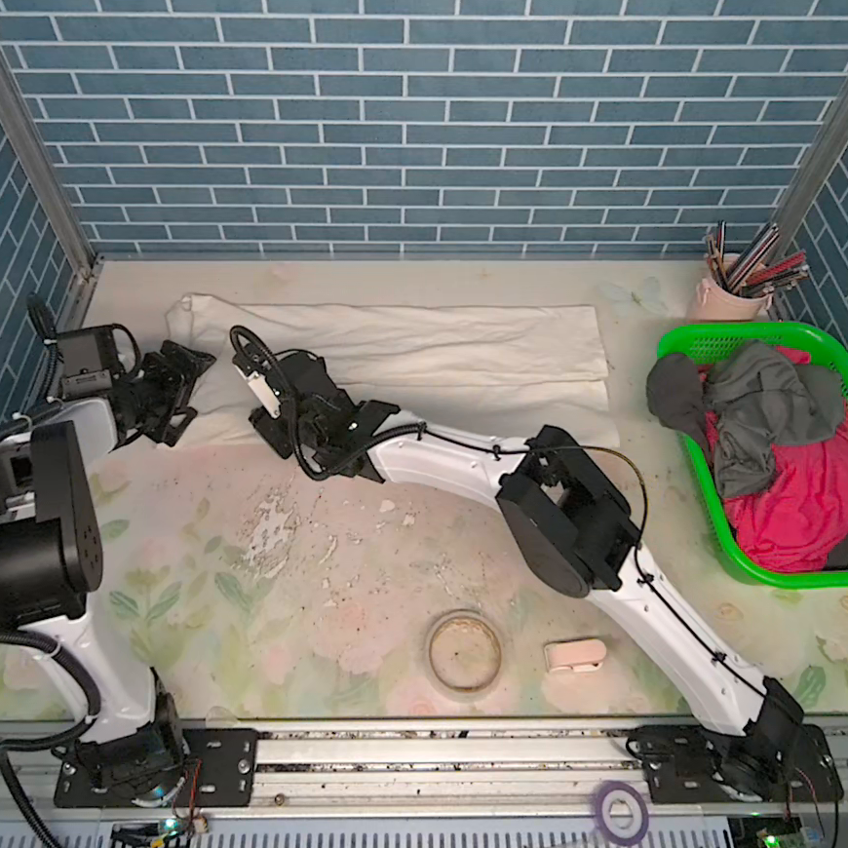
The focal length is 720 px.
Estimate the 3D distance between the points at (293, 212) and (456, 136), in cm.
30.3
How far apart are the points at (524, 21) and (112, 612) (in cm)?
90.7
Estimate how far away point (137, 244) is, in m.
1.264
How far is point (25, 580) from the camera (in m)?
0.493
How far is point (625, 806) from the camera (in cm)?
73.5
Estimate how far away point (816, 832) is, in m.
0.708
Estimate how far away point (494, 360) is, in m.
1.092
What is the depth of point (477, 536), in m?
0.924
